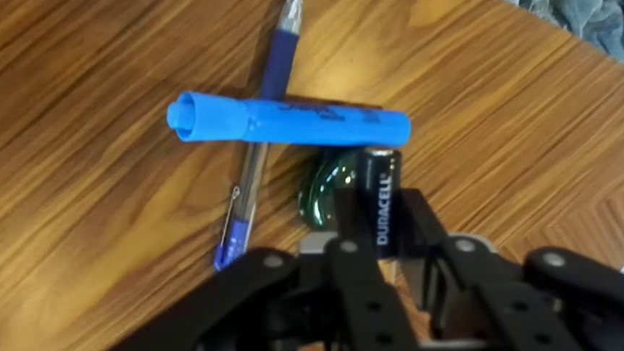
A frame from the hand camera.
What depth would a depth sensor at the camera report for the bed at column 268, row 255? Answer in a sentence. I'd need a view that shows the bed, and this one doesn't.
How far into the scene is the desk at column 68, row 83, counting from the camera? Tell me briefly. Somewhere near 19.7cm.
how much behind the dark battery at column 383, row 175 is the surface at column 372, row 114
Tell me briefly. Roughly 9.1cm.
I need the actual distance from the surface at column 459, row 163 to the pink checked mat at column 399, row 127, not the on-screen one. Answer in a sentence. No pink checked mat in view, so I can't say.
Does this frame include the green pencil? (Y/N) N.
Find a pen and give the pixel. column 278, row 62
